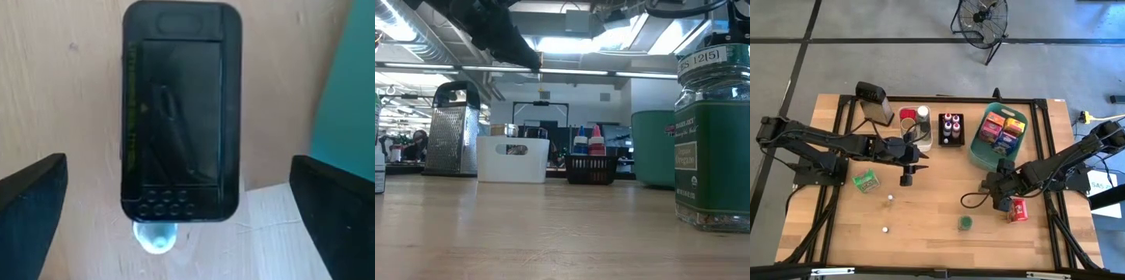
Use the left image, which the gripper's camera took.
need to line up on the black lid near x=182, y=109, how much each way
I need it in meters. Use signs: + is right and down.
-0.003, -0.028
